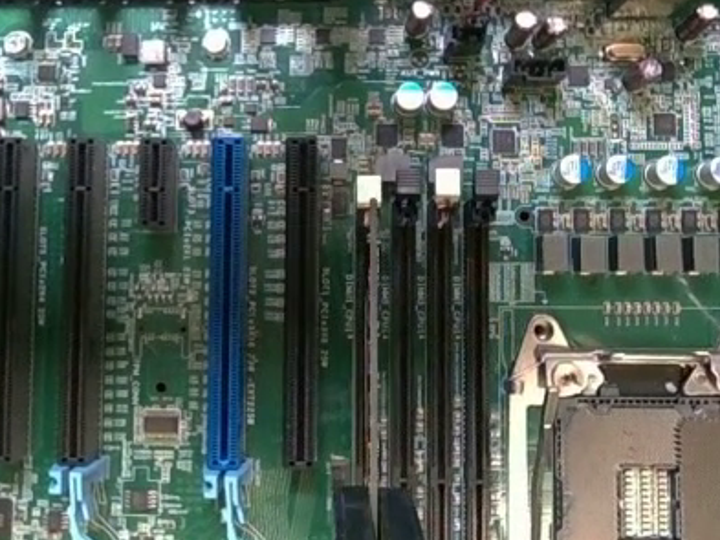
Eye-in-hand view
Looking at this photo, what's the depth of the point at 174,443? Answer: The camera is 20.3 cm from the point at 174,443.
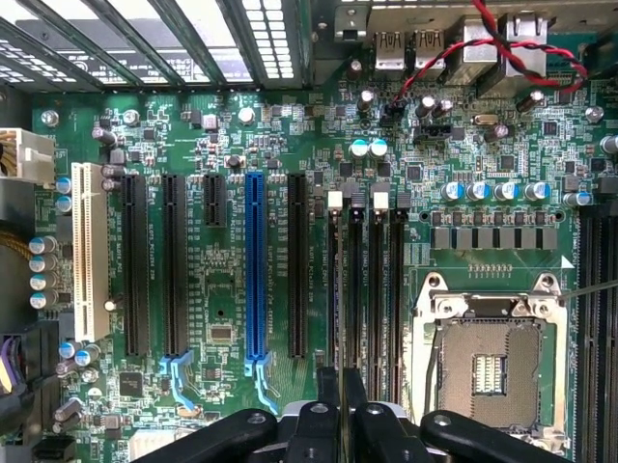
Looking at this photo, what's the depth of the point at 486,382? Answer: The camera is 19.0 cm from the point at 486,382.
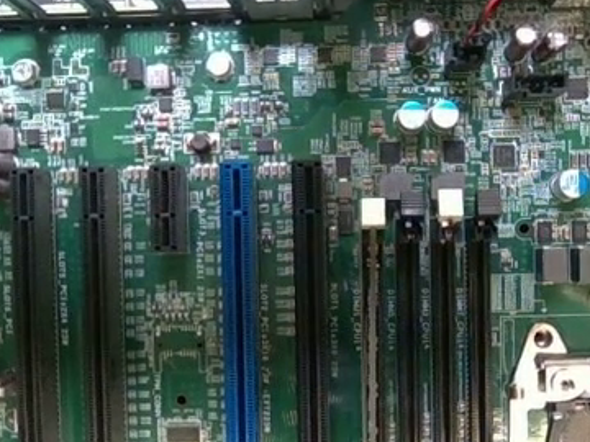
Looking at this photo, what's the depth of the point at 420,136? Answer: The camera is 19.1 cm from the point at 420,136.
